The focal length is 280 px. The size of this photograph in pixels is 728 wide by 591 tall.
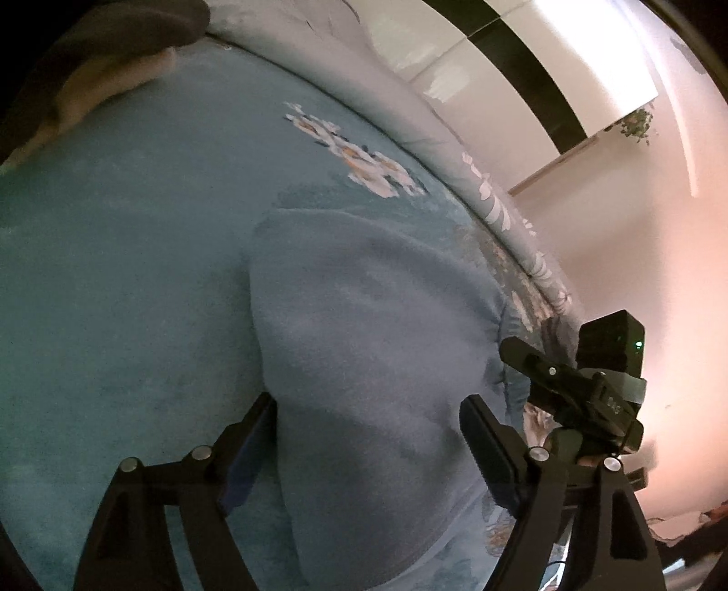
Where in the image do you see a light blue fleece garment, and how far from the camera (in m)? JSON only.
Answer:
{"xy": [378, 346], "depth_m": 0.121}

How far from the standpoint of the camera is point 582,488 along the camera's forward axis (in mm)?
57

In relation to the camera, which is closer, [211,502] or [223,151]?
[211,502]

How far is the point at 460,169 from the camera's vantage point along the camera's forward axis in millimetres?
478

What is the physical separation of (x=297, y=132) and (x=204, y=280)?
22.2cm

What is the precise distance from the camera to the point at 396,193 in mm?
319

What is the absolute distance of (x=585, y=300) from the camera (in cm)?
192.2

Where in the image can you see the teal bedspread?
[123,291]

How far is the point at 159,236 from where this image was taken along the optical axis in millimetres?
109

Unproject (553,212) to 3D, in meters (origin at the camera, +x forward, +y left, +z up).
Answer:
(2.523, -2.107, 1.227)

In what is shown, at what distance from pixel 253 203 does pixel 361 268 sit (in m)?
0.095

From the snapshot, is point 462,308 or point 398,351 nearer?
point 398,351

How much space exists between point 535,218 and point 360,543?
11.589 feet

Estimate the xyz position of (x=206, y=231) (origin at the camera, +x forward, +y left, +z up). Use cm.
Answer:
(13.0, 8.9, 4.9)

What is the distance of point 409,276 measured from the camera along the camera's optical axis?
14.8 cm

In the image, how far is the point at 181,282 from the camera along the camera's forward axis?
0.110 metres

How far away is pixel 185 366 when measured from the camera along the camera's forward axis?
9.7 cm

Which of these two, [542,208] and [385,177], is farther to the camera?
[542,208]

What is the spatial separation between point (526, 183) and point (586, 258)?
1.484 m
